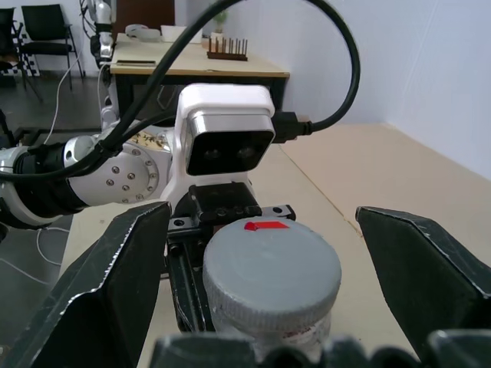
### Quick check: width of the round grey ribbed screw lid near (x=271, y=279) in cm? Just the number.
4.5

